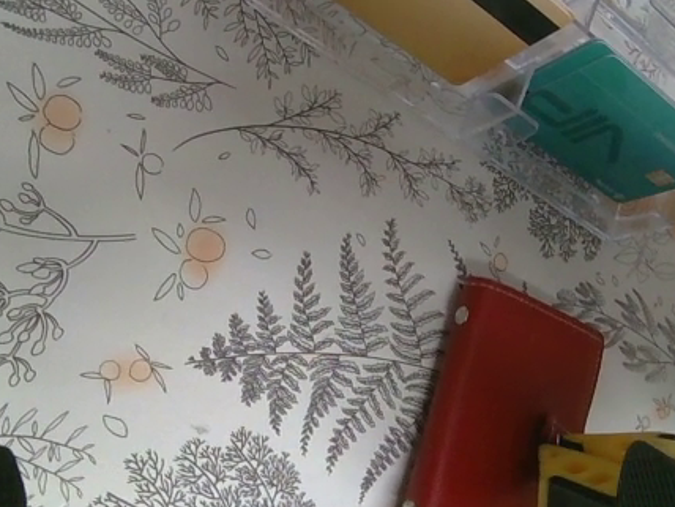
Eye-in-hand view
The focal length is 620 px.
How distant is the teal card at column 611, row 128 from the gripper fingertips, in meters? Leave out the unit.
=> 0.203
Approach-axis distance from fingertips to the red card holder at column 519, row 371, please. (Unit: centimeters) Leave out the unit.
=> 12.1
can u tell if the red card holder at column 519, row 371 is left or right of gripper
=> right
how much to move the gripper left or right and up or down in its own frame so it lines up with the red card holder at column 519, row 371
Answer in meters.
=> 0.079 right, 0.073 down
